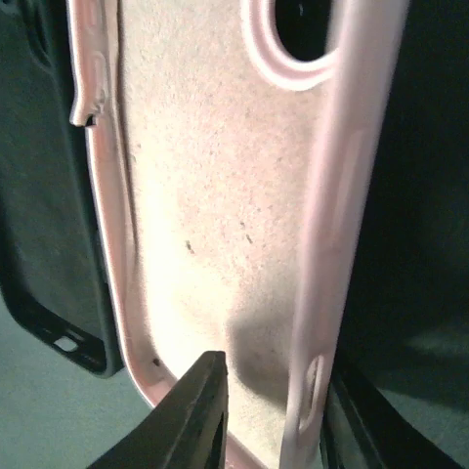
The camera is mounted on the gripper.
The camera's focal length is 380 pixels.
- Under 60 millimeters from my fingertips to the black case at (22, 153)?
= nope
